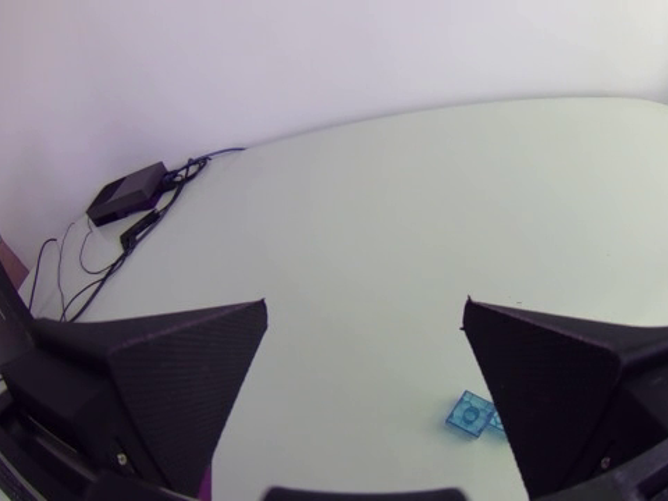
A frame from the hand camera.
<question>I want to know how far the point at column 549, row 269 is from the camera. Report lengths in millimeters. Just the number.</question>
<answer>293</answer>
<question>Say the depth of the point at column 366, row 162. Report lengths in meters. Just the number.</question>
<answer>0.518</answer>
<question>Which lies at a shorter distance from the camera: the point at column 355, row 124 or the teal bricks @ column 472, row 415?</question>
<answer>teal bricks @ column 472, row 415</answer>
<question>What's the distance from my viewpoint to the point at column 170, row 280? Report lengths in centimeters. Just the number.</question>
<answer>44.4</answer>
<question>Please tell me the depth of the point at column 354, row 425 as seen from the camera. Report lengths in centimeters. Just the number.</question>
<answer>25.2</answer>
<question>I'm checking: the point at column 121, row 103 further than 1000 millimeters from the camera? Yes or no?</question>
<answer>No.</answer>
